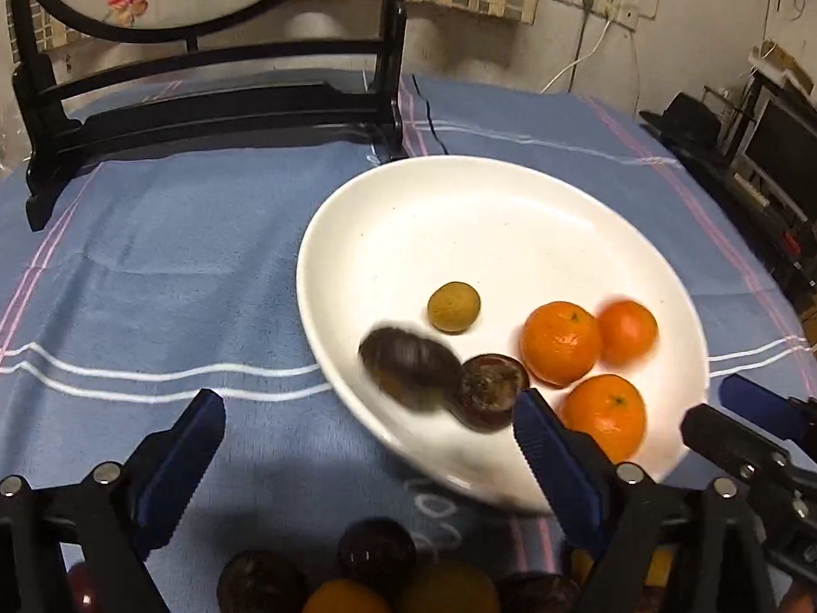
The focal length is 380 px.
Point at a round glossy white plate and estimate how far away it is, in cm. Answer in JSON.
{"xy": [409, 227], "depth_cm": 25.3}
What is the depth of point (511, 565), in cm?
12.5
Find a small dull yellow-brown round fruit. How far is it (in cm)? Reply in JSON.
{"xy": [454, 306], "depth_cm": 18.9}
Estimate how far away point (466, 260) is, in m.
0.242
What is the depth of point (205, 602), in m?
0.106
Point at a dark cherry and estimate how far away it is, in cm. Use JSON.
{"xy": [378, 555], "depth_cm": 11.0}
